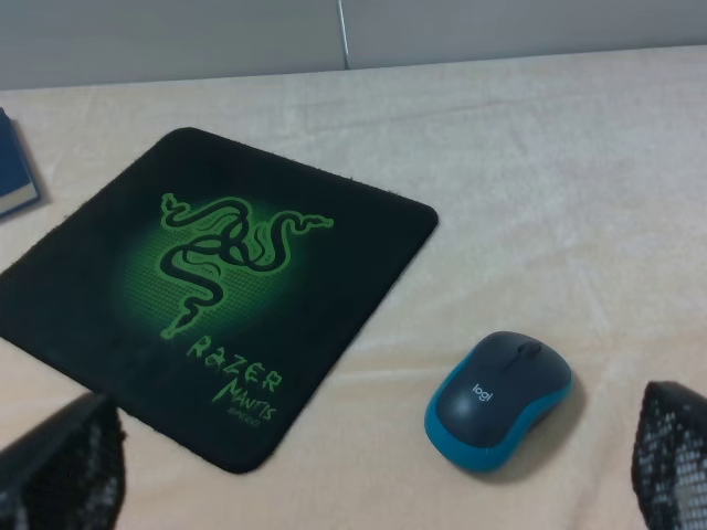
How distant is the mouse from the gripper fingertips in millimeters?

261

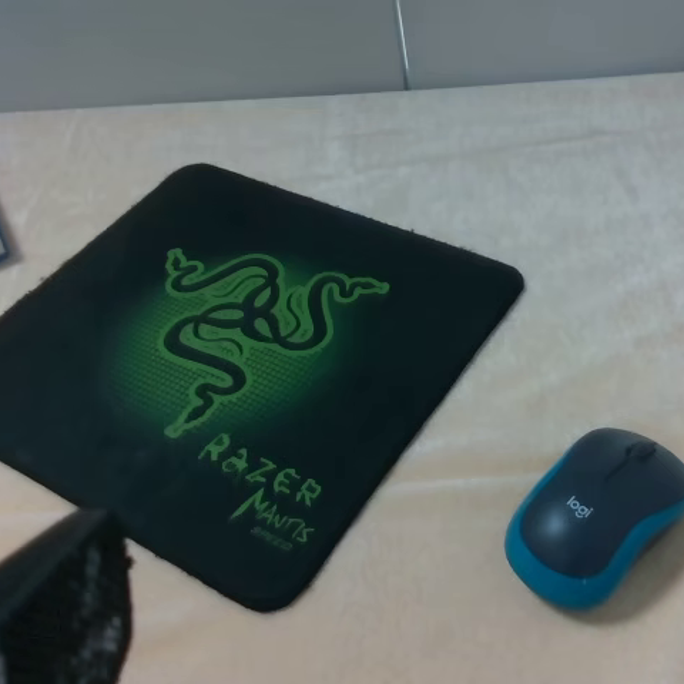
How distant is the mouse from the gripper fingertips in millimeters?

261

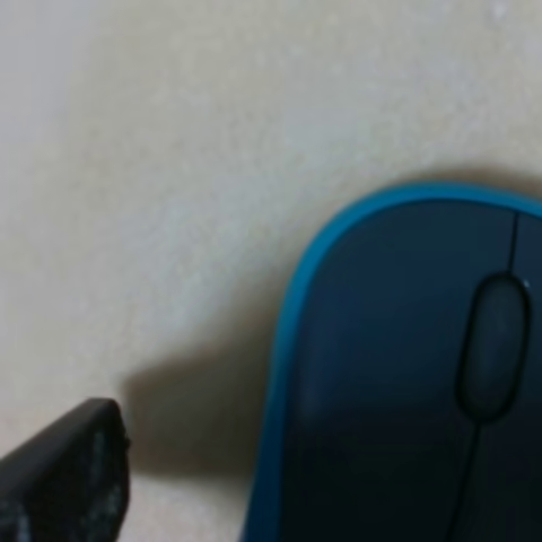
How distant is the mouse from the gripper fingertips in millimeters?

31

